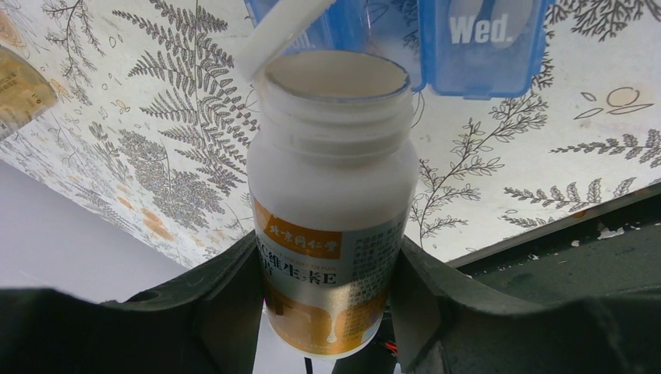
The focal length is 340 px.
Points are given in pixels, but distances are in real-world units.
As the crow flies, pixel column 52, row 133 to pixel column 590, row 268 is 45.5 centimeters.
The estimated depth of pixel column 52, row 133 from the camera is 33.5 centimeters.
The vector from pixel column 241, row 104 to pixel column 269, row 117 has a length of 11.3 centimeters.
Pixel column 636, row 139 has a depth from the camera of 11.2 centimeters.
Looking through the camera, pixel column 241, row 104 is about 18.1 centimeters away.
